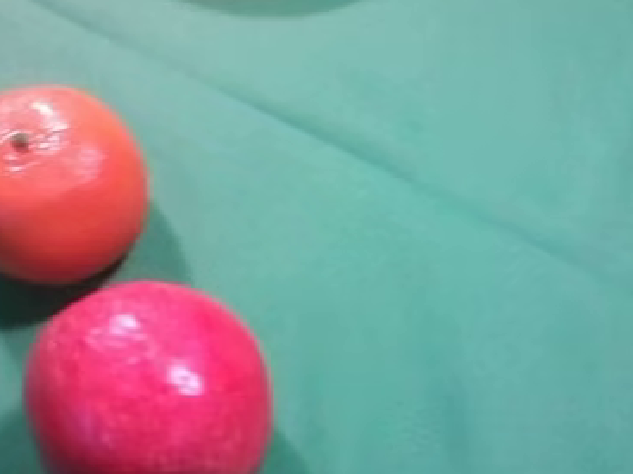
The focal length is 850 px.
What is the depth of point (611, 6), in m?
0.386
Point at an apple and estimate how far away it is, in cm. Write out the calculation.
Pixel: (147, 400)
Edges: (25, 403), (271, 403)
Span in the image = 271 − 25 = 246 px
Physical span ≈ 7.5 cm
Distance from the camera = focal length × physical span / span in the image = 850 × 7.5 / 246 = 25.9 cm
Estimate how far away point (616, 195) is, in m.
0.348
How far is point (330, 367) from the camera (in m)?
0.326
